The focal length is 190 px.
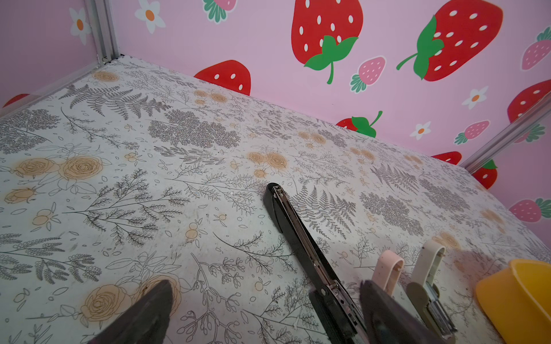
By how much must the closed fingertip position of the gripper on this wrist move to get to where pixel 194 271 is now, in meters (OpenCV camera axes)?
(-0.075, 0.037, 0.106)

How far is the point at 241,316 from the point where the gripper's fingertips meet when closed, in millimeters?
120

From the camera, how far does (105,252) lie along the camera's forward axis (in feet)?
0.611

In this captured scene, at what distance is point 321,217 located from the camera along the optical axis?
0.308 meters

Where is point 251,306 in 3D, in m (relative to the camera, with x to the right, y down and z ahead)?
(-0.016, 0.119, 0.194)

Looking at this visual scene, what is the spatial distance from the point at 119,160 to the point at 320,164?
34.6 centimetres

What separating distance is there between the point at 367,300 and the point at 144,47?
643 millimetres

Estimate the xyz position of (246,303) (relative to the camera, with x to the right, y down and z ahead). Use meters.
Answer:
(-0.022, 0.116, 0.195)

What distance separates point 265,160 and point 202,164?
115 millimetres

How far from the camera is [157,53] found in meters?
0.491

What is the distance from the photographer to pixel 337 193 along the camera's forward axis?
0.362 meters

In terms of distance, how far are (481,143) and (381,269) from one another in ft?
2.680

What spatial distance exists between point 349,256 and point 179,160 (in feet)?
0.926

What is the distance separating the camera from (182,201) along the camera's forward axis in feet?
0.817

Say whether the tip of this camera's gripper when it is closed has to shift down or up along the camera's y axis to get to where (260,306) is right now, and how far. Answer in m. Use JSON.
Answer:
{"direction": "down", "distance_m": 0.070}

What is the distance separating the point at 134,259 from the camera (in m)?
0.190

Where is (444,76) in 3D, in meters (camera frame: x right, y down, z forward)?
(0.493, -0.272, 0.536)

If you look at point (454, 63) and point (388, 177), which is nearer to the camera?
point (388, 177)

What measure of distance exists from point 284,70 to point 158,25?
0.318 meters

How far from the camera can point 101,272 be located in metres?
0.175

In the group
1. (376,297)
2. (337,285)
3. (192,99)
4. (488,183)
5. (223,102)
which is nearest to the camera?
(376,297)

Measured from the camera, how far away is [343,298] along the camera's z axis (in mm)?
200

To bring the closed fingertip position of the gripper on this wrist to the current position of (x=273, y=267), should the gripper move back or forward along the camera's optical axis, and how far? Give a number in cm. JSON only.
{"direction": "forward", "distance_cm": 13.4}

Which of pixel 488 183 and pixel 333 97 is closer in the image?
pixel 333 97

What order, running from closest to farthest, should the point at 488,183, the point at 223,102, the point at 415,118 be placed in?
the point at 223,102, the point at 415,118, the point at 488,183

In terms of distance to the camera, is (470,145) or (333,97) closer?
(333,97)

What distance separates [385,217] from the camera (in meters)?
0.359
